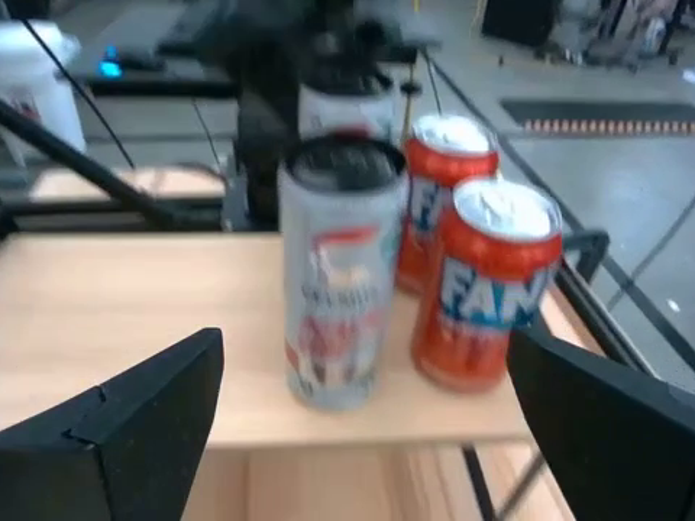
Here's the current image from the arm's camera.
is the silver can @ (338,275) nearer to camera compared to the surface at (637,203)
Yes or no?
Yes.
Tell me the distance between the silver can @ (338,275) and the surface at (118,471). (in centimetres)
About 15.9 cm.
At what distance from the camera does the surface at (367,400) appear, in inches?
About 11.7 in.
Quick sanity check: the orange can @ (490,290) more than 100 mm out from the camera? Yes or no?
Yes.
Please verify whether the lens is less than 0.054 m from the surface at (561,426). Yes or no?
No.
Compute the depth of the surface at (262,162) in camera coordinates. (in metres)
About 0.589 m.
